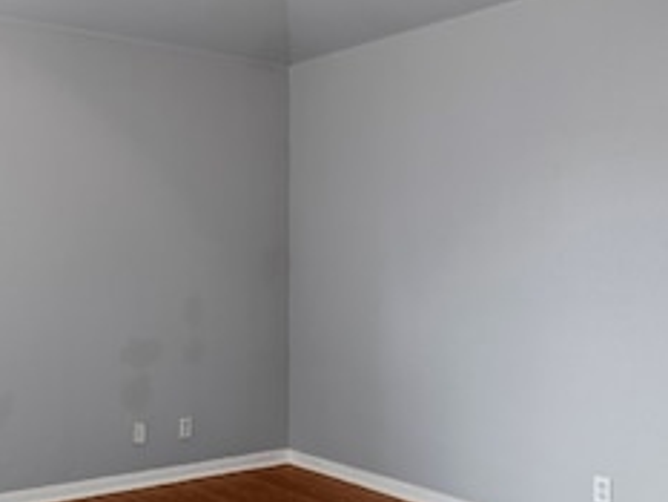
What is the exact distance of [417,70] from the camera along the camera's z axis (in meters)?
4.77

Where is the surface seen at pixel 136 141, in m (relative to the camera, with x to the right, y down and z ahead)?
(-1.14, -0.63, 4.70)

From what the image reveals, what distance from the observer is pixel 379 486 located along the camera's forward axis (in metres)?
4.88

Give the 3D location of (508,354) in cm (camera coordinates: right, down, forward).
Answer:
(80, 51, 439)

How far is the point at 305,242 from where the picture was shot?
17.6ft

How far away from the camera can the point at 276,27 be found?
5.01 metres

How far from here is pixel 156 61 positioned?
4.79 meters

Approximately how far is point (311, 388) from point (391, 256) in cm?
102

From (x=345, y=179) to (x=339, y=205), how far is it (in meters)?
0.16

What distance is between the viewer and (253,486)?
4.83 meters

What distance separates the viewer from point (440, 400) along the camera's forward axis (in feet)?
15.2

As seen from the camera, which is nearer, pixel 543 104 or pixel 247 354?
pixel 543 104

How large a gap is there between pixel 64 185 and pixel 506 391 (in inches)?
97.8

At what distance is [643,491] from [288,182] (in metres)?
2.62

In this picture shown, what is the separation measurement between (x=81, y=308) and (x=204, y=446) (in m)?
1.18

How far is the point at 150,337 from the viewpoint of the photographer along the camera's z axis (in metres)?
4.75

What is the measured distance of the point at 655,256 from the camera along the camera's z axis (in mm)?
3945

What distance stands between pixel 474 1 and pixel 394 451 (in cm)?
239

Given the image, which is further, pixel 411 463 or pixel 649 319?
pixel 411 463

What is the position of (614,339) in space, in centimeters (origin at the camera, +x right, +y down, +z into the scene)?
(116, 39, 405)

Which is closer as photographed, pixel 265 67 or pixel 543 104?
pixel 543 104
